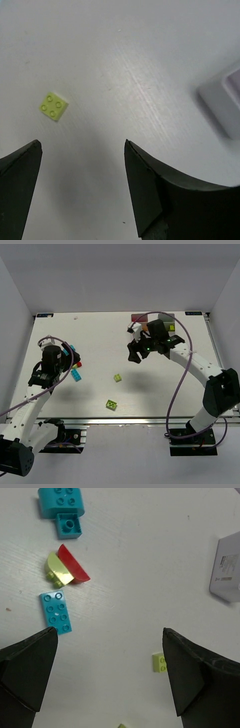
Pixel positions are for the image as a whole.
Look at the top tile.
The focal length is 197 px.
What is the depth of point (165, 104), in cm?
28.8
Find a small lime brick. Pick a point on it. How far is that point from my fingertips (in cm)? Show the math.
Where the fingertips would meet: at (82, 144), depth ≈ 14.9 cm
Small lime brick: at (54, 106), depth ≈ 28.9 cm
Forward = object depth - fingertip depth = 28.9 - 14.9 = 14.0 cm
Right of the fingertips ≈ -4.8 cm
Down from the fingertips ≈ -4.0 cm
Distance = √(forward² + right² + down²) = √(14.0² + (-4.8)² + (-4.0)²) = 15.3 cm
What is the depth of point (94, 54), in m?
0.30
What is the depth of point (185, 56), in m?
0.28
